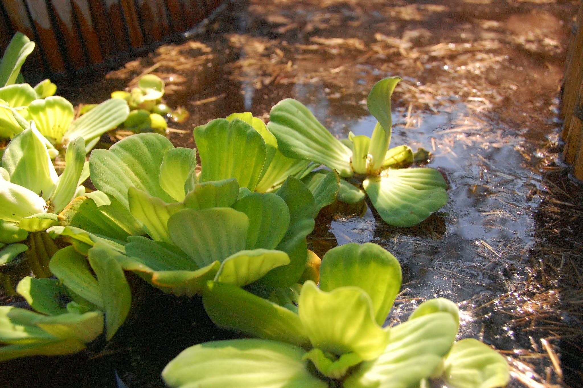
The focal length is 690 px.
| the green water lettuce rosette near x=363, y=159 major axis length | 0.141 m |
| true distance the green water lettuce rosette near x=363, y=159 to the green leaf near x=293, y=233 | 0.133 m |
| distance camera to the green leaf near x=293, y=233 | 0.408 m |
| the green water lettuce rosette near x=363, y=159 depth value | 0.520 m |
